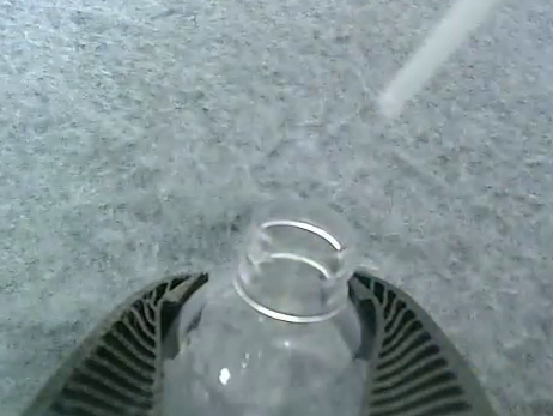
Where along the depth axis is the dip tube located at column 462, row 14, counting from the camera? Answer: I'd estimate 38.7 centimeters.
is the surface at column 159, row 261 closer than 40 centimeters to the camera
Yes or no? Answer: Yes.
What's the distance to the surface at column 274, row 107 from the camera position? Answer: The camera is 29.4 centimeters from the surface at column 274, row 107.
